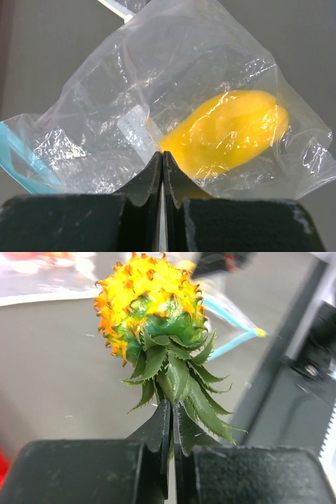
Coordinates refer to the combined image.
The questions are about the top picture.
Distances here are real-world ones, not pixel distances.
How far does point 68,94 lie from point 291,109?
291mm

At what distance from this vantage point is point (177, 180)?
0.303ft

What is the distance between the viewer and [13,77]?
0.350m

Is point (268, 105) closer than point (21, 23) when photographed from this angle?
Yes

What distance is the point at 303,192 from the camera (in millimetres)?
192

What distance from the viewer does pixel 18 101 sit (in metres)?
0.343

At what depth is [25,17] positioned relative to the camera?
1.125 ft

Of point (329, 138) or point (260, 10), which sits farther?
point (260, 10)

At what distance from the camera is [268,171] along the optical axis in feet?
0.671

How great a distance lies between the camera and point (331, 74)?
0.183 metres

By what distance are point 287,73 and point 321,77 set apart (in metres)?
0.028

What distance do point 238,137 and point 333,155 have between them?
82 millimetres

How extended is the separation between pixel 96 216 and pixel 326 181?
0.217m

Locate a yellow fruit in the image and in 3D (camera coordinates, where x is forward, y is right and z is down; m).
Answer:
[228,132], at (0.204, 0.060, 0.004)

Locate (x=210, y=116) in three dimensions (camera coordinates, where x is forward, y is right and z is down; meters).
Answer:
(0.208, 0.043, -0.011)

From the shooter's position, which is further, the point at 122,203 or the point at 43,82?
the point at 43,82

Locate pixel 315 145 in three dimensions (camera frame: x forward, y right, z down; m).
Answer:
(0.189, 0.137, 0.016)

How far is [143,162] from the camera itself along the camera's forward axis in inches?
10.00
